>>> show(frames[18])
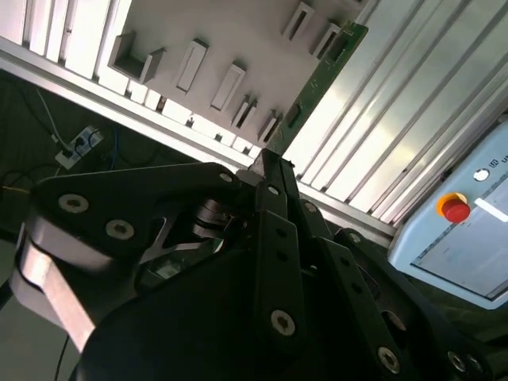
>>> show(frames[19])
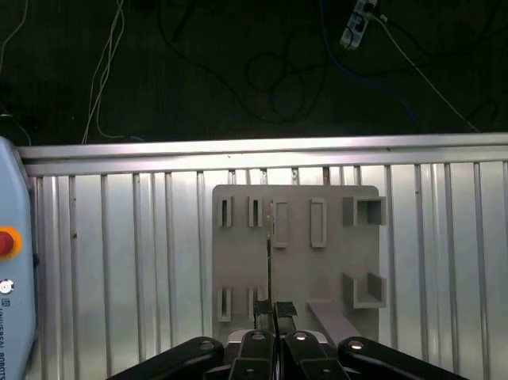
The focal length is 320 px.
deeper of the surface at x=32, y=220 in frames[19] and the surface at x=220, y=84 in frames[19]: the surface at x=220, y=84 in frames[19]
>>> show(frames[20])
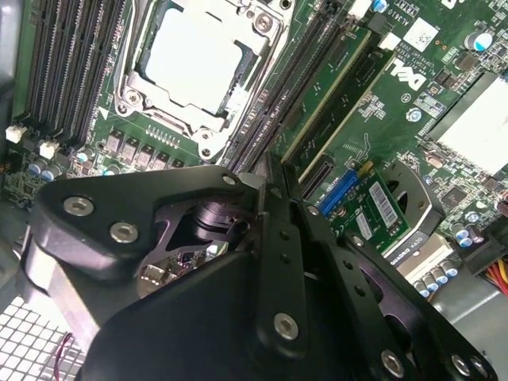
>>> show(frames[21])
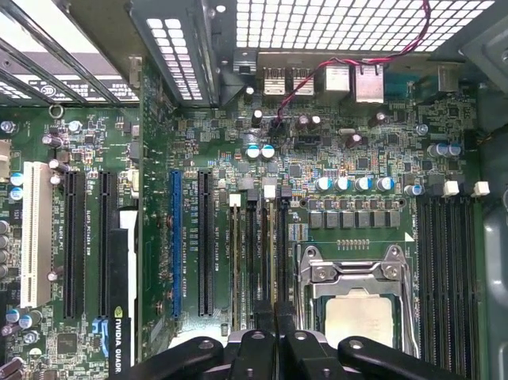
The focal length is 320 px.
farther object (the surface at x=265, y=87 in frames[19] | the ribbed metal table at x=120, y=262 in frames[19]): the surface at x=265, y=87 in frames[19]
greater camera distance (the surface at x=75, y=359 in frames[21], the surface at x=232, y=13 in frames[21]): the surface at x=75, y=359 in frames[21]
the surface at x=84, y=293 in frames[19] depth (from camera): 387 mm
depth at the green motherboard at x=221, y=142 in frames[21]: 205 mm
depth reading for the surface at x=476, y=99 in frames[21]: 217 mm
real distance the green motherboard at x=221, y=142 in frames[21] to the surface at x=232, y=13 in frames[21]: 82 mm
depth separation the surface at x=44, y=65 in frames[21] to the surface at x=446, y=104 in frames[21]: 67 mm
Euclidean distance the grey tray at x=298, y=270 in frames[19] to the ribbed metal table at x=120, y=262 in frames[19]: 220 mm
